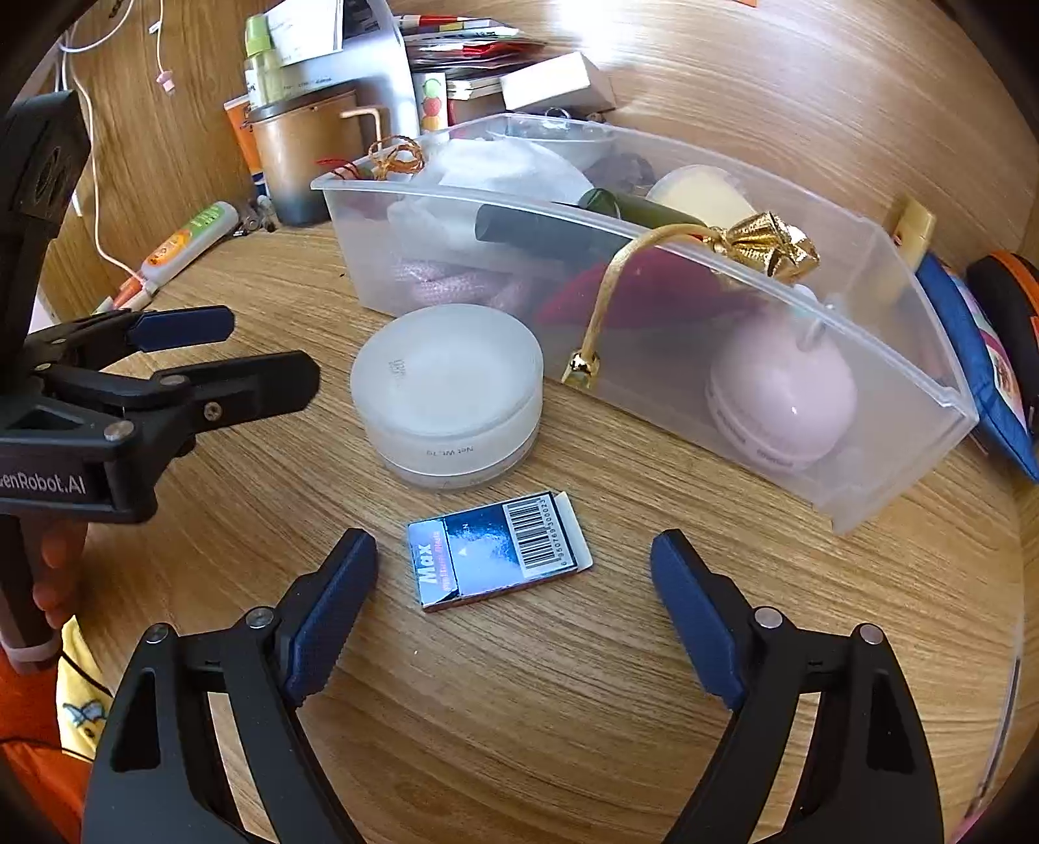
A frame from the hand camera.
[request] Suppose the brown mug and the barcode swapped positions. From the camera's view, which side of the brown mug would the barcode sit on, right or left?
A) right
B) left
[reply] B
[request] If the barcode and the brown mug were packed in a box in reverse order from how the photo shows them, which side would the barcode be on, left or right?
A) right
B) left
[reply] B
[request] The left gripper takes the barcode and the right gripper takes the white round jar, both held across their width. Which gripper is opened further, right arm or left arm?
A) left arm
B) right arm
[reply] B
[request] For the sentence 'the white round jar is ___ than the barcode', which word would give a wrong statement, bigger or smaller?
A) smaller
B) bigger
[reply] A
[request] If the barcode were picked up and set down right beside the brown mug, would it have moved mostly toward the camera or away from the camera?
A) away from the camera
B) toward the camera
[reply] A
